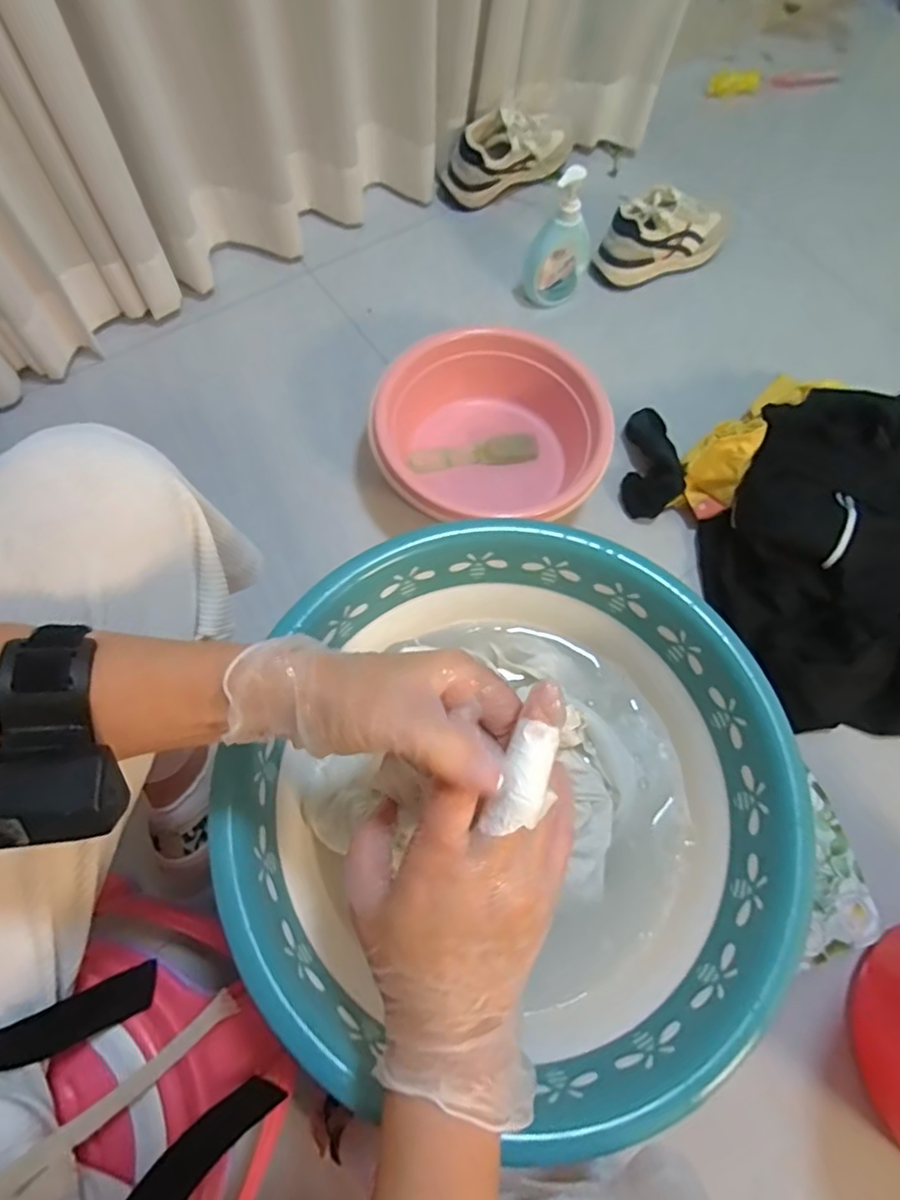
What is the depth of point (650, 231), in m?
1.038
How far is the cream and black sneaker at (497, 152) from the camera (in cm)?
114.0
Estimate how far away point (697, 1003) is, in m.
0.388
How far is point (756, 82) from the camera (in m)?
1.370
